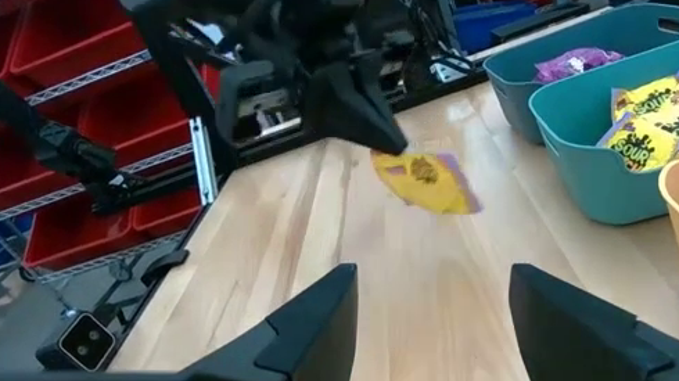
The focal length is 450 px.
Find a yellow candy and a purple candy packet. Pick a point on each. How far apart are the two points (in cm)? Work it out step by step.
Yellow candy: at (646, 144), depth ≈ 34.6 cm
Purple candy packet: at (584, 58), depth ≈ 48.1 cm
Difference across the image ≈ 11.0 cm
Depth difference = 48.1 - 34.6 = 13.5 cm
Total distance = √(difference across the image² + depth difference²) = √(11.0² + 13.5²) = 17.4 cm
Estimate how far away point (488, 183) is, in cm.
45.8
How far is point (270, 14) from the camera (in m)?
0.33
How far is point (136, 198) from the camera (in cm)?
88.9
